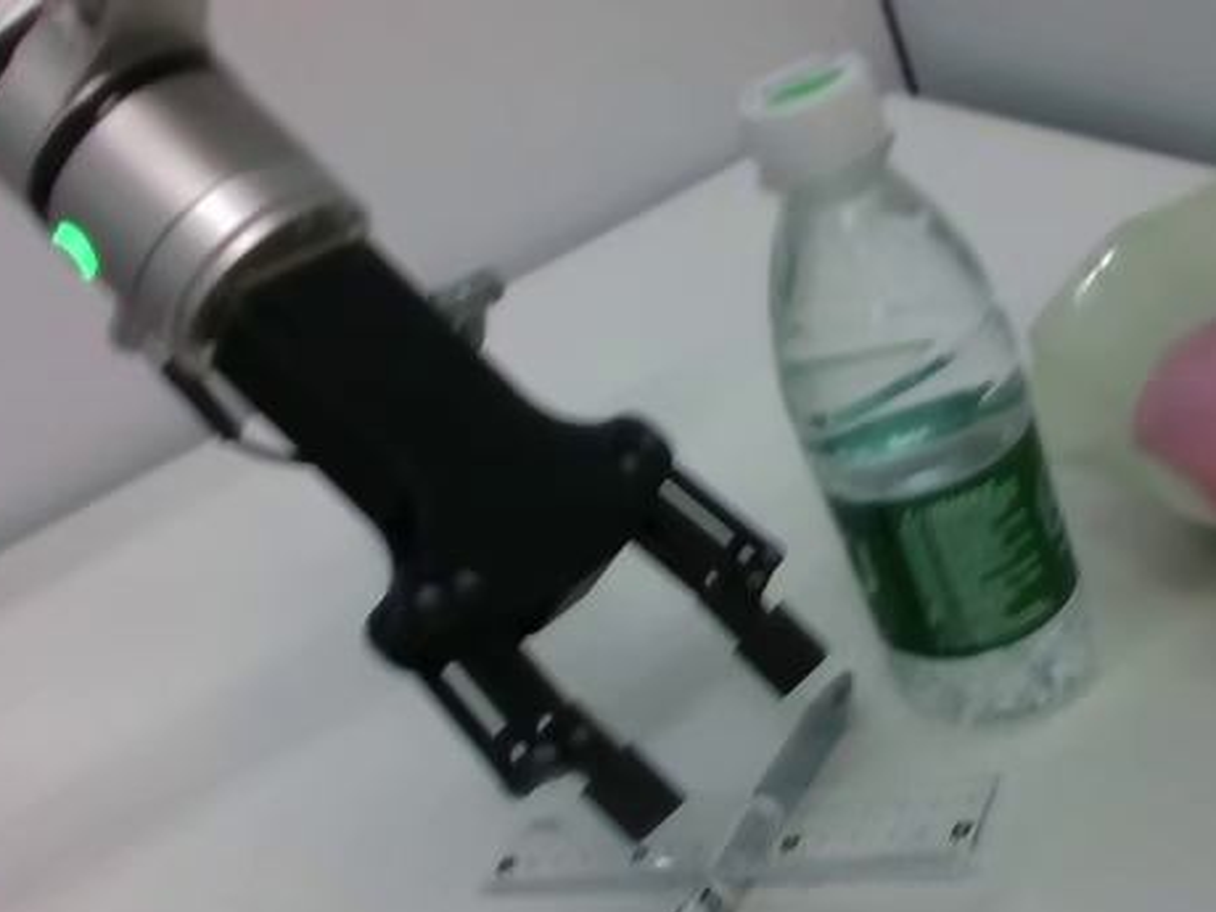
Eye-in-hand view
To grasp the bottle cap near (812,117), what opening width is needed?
approx. 3.1 cm
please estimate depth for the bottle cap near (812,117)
approx. 35.1 cm
